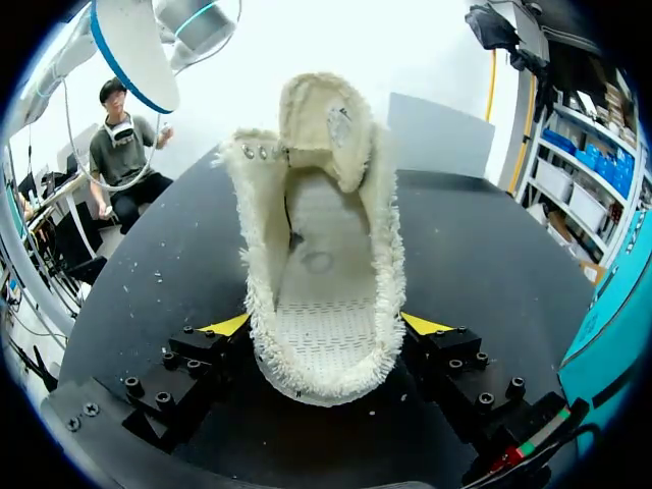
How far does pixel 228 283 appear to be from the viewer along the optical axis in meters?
0.141

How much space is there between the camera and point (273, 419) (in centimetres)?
7.6

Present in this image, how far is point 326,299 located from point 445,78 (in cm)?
198.6

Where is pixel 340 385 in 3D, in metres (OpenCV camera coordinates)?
(0.005, 0.057, 0.072)

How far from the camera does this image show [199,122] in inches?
45.62

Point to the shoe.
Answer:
[321, 276]

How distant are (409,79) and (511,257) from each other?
1.666 metres

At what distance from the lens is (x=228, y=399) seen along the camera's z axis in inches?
3.17

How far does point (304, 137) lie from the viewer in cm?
14.9

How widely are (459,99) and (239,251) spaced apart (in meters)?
2.085

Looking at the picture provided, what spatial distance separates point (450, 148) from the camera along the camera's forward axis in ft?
1.149

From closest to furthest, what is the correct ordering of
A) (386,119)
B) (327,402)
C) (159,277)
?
(327,402), (159,277), (386,119)

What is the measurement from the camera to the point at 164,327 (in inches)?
4.11

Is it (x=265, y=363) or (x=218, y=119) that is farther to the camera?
(x=218, y=119)

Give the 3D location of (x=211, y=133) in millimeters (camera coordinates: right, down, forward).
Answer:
(-830, -776, 1236)

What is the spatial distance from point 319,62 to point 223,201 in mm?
1449

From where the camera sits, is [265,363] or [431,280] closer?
[265,363]

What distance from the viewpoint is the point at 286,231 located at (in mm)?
152
